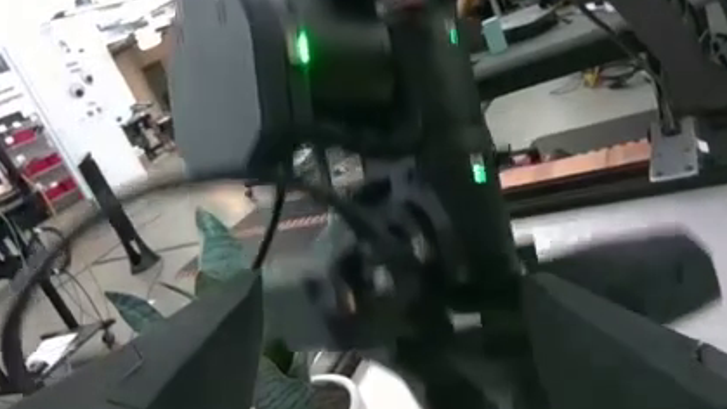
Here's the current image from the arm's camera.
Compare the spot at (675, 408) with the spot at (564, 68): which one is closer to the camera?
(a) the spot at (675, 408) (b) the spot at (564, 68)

(a) the spot at (675, 408)

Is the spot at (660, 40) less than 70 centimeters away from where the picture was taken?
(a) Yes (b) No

(a) Yes

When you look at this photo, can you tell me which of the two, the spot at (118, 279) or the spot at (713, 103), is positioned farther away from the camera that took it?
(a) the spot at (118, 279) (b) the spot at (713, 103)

(a) the spot at (118, 279)

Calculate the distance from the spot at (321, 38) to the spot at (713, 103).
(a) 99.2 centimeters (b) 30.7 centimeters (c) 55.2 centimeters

(c) 55.2 centimeters

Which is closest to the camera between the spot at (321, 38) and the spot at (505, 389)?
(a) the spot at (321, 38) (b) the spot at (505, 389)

(a) the spot at (321, 38)

